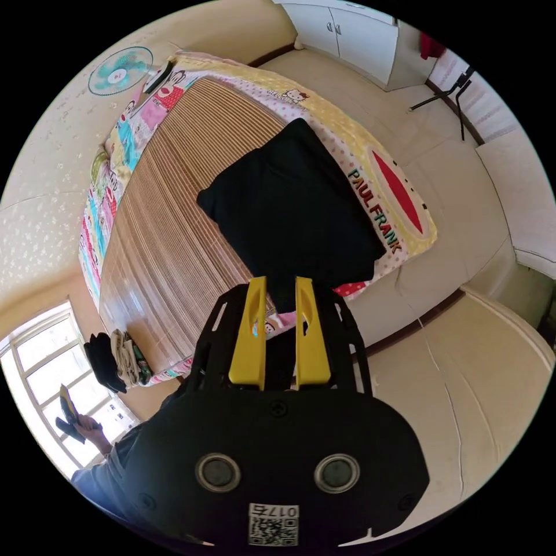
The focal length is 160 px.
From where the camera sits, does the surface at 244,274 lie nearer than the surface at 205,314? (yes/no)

yes

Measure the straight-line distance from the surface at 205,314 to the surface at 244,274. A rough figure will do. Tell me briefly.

Around 0.25 m, point to point.

